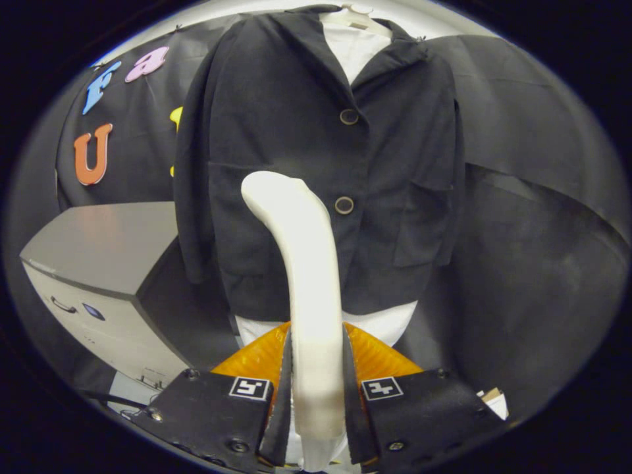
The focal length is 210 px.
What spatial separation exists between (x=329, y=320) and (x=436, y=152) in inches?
11.93

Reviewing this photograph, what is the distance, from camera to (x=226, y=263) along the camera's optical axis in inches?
9.52

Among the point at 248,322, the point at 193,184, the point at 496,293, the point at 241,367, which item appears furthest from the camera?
the point at 496,293

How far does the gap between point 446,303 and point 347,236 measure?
60.1cm

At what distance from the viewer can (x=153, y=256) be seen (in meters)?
0.22

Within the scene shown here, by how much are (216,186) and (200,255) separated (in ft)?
0.40

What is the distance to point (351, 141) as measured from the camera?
21.8 centimetres

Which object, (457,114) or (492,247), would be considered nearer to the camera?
(457,114)

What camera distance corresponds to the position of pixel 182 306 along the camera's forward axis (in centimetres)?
26.4

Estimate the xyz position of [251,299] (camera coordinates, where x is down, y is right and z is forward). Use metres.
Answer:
(0.096, -0.087, 0.266)

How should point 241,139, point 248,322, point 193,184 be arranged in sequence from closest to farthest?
point 241,139 < point 193,184 < point 248,322

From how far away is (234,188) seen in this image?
21.4 centimetres

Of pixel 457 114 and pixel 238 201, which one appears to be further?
pixel 457 114

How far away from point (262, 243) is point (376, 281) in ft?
0.56

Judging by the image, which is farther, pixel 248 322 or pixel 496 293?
pixel 496 293

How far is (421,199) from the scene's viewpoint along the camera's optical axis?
270mm

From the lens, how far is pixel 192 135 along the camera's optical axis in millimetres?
203

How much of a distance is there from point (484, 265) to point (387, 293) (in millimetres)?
388

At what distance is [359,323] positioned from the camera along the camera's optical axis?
324 millimetres

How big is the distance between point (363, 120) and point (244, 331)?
37.8 cm

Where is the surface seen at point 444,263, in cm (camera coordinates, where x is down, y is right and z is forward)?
(6.0, 26.3, 37.6)

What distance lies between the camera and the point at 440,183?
268mm

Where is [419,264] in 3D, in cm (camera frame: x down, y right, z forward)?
(4.9, 16.2, 30.2)
